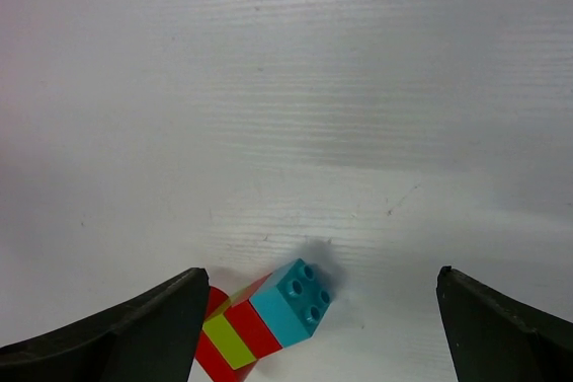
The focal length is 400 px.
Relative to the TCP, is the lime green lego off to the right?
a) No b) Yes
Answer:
a
